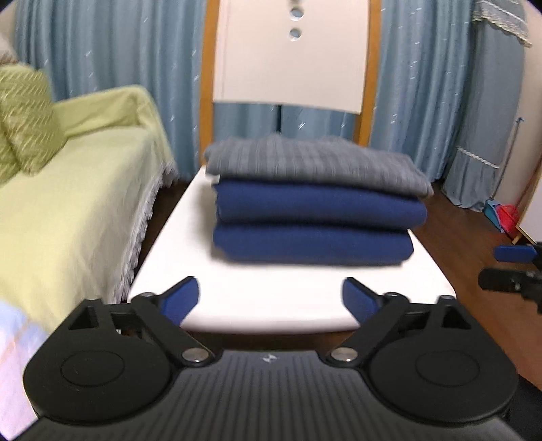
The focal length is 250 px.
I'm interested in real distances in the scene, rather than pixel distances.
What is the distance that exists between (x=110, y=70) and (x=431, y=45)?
1.714 m

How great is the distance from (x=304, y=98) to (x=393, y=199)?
335 mm

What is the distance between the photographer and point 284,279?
0.273 meters

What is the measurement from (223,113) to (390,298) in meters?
1.120

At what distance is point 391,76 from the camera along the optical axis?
1.091m

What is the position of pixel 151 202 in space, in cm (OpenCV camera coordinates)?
(-40.6, -7.0, 79.0)

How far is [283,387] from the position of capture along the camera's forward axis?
0.160ft

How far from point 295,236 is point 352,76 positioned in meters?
0.413

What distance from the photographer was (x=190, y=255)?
29.0 cm

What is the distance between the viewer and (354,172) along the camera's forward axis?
23.7 centimetres

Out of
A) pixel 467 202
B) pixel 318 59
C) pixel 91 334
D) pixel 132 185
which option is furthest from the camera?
pixel 467 202

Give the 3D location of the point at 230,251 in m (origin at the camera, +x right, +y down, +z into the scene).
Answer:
(-0.043, 0.029, 0.264)

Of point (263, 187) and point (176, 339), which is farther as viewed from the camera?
point (263, 187)

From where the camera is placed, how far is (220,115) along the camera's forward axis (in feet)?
3.446

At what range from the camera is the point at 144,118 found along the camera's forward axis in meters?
0.848

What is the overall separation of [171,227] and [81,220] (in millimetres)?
251

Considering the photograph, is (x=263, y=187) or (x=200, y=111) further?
(x=200, y=111)

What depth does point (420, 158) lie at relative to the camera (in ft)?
4.653

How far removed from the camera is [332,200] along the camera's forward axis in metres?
0.241

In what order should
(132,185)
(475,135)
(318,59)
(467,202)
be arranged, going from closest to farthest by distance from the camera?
1. (318,59)
2. (132,185)
3. (475,135)
4. (467,202)

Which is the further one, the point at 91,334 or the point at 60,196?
the point at 60,196

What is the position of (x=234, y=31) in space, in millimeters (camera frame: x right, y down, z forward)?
(-76, -386, 403)

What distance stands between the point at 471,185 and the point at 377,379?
1.827 metres
